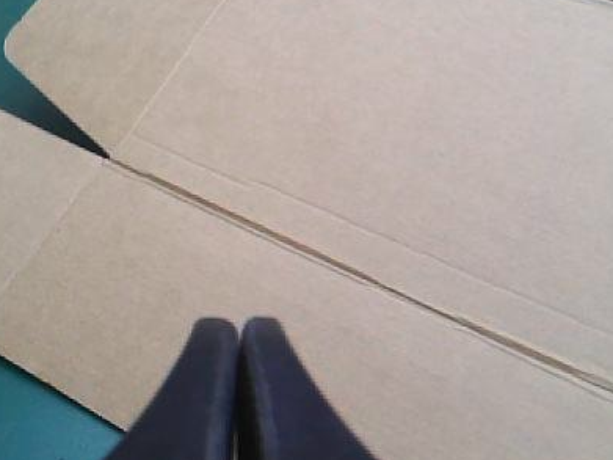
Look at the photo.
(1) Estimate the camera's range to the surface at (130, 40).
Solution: 37.8 cm
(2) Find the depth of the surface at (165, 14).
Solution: 38.3 cm
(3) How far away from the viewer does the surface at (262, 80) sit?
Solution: 36.0 cm
